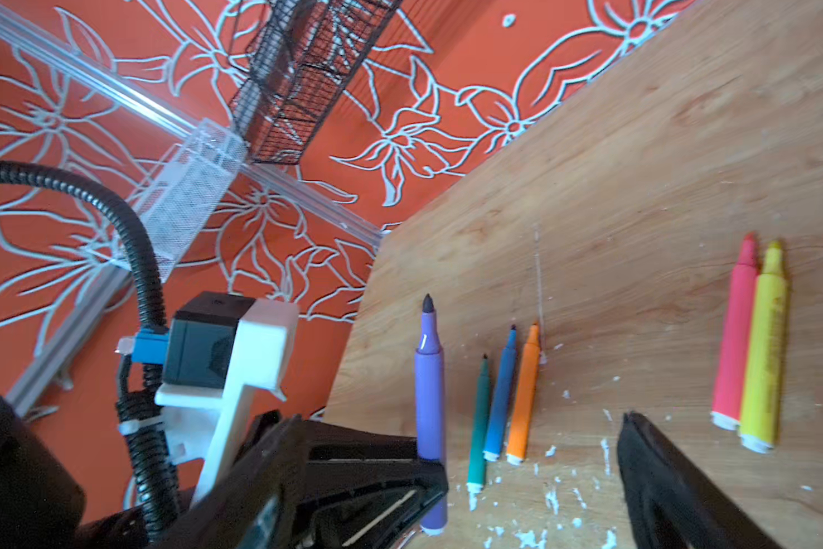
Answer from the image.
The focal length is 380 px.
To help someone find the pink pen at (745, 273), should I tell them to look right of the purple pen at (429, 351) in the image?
Yes
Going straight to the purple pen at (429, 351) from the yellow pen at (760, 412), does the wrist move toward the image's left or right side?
Left
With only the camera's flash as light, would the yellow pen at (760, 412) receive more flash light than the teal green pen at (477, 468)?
Yes
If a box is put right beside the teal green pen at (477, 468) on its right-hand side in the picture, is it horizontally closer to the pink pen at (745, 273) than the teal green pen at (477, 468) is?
Yes
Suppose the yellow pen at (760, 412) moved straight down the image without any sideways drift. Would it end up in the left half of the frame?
No
